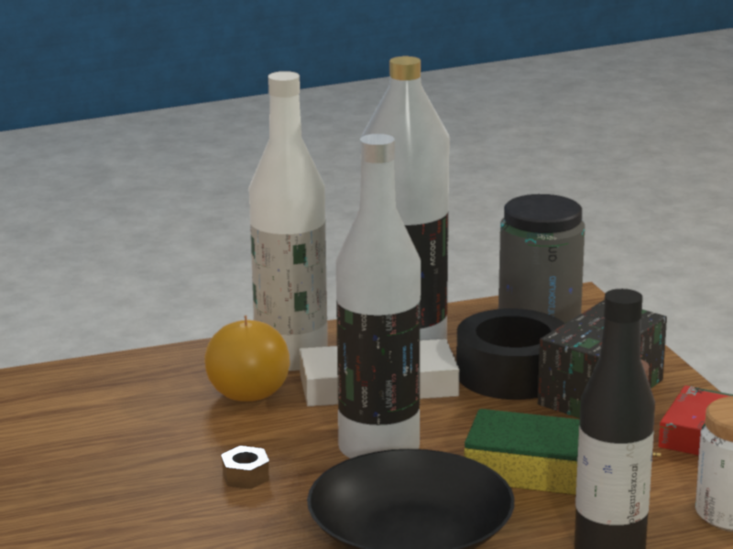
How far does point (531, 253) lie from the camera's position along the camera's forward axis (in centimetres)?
181.0

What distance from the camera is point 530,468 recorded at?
153.7 centimetres

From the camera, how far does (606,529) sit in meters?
1.419

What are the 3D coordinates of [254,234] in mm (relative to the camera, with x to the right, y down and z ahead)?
(-112, -40, 1736)

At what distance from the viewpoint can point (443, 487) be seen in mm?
1529

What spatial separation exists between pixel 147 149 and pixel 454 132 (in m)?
0.810

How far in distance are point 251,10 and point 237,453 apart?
133.06 inches

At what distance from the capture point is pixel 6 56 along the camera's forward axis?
4.575 m

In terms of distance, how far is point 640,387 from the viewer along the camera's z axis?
1.381 meters

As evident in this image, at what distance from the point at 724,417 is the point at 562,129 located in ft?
10.545

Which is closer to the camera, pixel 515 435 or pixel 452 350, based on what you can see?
pixel 515 435

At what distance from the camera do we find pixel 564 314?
6.042 feet

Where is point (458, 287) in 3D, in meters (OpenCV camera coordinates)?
(0.194, 0.028, 3.652)

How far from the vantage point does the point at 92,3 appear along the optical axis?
181.99 inches

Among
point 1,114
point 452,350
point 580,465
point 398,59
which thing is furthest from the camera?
point 1,114

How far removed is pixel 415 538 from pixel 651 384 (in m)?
0.374

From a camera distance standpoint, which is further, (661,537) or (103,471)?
(103,471)

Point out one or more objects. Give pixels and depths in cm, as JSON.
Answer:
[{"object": "jar", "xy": [541, 255], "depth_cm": 180.9}, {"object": "nut", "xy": [246, 468], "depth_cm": 154.7}]
